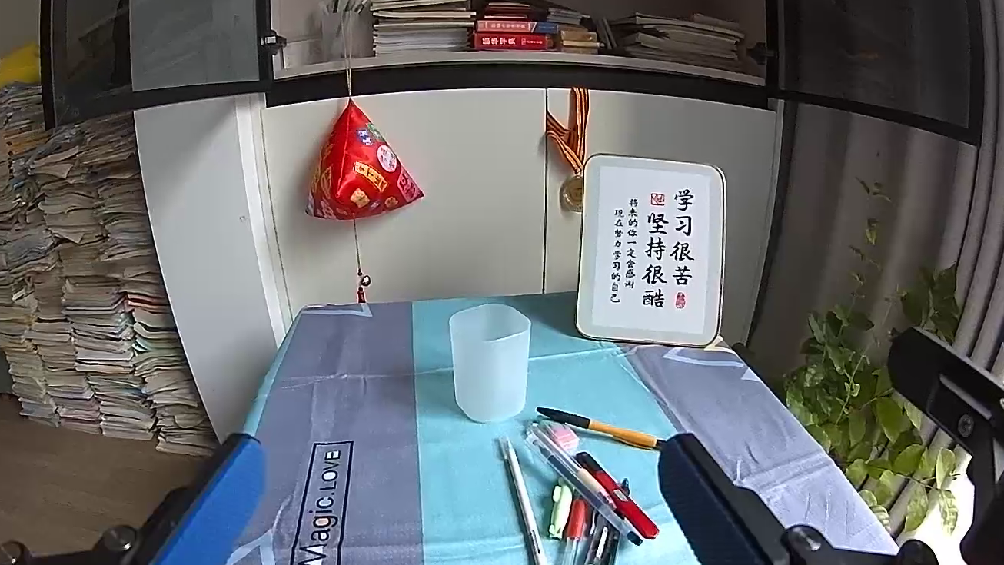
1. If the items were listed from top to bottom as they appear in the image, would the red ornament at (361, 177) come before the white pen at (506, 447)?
yes
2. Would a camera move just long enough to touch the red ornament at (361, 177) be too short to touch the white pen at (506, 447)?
no
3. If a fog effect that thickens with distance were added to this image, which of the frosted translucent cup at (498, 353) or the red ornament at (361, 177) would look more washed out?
the red ornament
